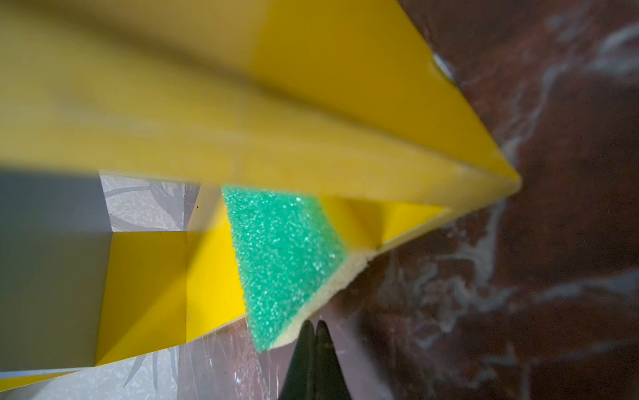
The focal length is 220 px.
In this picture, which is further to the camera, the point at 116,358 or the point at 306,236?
the point at 116,358

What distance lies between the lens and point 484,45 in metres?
0.062

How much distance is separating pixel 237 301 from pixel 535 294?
0.621ft

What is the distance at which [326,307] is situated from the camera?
4.40 inches

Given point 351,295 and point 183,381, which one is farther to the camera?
point 183,381

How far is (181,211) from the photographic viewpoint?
0.697m

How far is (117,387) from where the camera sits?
547 mm

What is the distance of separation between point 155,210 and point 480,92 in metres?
0.784

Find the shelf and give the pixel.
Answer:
(207,103)

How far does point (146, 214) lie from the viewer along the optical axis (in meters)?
0.646

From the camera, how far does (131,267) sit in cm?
40.1

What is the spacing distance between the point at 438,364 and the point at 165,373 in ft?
2.575

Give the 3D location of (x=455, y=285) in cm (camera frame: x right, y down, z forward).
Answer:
(4.2, 2.3, 6.5)

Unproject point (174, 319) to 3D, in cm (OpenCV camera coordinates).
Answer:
(-24.6, 19.7, 40.3)

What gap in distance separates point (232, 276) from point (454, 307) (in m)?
0.186

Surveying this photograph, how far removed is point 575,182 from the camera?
4.8 centimetres

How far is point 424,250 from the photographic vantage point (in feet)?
0.240

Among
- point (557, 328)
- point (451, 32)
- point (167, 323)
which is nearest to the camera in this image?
point (557, 328)
